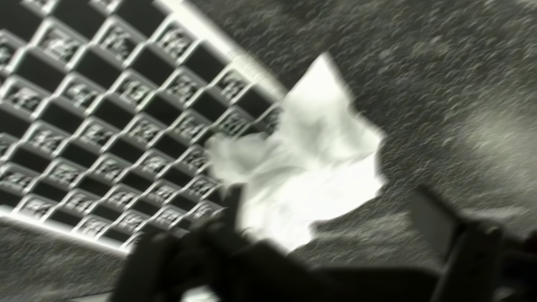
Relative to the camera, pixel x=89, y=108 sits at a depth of 18.3 cm.
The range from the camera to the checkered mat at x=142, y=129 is 19.9 cm.
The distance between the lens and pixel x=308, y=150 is 20.6 cm.
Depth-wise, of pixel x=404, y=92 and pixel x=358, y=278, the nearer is pixel x=358, y=278.
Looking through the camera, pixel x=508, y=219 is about 36.6 cm away.
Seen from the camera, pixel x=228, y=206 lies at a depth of 13.2 cm.
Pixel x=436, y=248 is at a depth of 13.5 cm.
